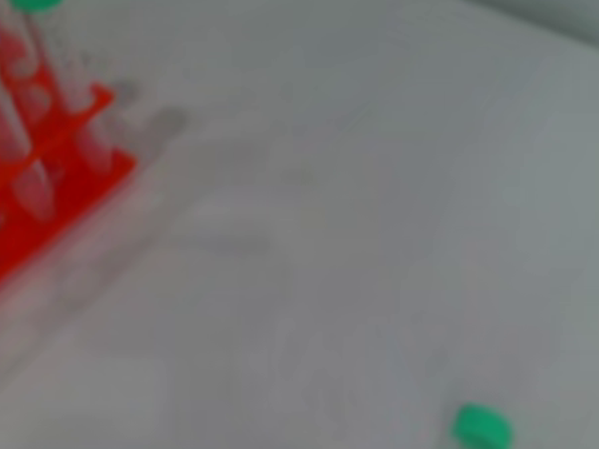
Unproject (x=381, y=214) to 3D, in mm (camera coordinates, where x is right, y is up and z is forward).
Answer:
(39, 5, 379)

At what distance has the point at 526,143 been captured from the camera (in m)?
0.404

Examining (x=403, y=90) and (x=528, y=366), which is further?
(x=403, y=90)

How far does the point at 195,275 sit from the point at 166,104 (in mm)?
111

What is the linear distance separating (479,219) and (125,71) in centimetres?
20.8

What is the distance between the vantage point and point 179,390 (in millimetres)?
327

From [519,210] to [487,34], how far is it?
0.415 ft

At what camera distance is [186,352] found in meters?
0.338

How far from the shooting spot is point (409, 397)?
1.059 feet

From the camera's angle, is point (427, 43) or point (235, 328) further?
point (427, 43)

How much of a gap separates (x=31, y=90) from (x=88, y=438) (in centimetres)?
15.1

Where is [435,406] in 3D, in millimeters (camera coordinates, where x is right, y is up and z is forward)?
(54, -72, 321)

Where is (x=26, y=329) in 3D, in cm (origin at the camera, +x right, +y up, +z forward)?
(-11.6, -4.5, 34.6)

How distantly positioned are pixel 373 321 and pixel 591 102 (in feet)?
0.577

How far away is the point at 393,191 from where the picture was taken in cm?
38.7

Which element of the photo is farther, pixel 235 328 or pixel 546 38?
pixel 546 38

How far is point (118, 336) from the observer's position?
0.343m

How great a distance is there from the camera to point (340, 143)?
1.335 ft

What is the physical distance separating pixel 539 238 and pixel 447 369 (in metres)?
0.082

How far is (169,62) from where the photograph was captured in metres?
0.447

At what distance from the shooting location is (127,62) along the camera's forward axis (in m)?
0.448
